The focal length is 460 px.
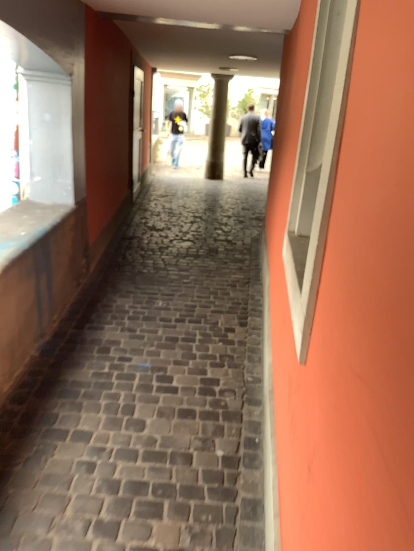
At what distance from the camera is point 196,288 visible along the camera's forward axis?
3.70 metres

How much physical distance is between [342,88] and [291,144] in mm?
1912

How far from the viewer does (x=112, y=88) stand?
4.58 metres

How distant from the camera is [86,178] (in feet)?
11.4

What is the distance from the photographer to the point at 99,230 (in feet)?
14.1

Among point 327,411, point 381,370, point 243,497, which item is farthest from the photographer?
point 243,497

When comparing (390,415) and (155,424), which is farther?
(155,424)

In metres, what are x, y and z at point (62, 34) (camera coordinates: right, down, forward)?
(-0.88, -1.44, 2.84)

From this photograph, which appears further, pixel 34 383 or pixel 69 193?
pixel 69 193

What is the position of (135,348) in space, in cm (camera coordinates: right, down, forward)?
(-41, 46, 271)

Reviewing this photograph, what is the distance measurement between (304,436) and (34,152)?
279 centimetres

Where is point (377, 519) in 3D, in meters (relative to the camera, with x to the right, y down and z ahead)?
(0.19, 0.28, 0.52)

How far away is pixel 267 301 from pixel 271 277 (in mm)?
134

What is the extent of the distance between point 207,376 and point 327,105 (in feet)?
5.05

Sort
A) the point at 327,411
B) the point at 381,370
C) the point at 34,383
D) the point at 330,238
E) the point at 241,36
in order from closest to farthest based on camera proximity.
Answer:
the point at 381,370 < the point at 327,411 < the point at 330,238 < the point at 34,383 < the point at 241,36

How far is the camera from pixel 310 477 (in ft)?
3.04

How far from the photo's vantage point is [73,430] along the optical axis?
1978mm

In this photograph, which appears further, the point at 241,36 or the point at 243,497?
the point at 241,36

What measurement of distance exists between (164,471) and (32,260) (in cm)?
126

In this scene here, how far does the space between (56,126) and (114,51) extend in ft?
5.63

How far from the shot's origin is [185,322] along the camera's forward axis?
3098mm

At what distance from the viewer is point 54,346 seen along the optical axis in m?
2.67

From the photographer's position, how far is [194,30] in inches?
176
